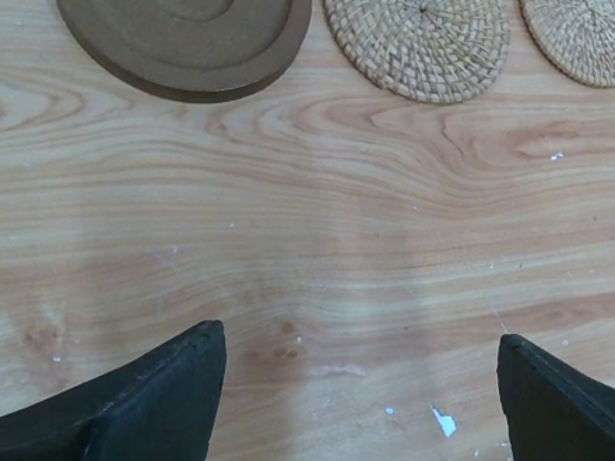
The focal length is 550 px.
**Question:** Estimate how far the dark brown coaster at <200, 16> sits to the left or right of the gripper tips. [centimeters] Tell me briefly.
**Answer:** Looks like 7.4 cm to the left.

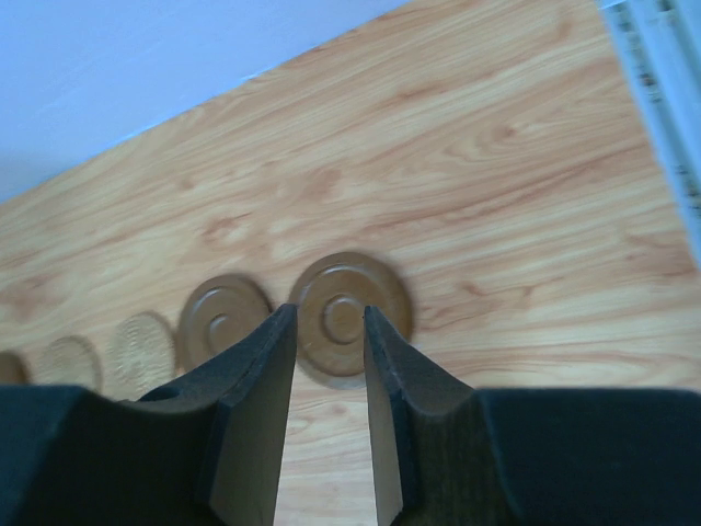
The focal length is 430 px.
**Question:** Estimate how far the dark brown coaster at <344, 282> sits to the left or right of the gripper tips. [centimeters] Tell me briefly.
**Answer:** Looks like 0.4 cm to the right.

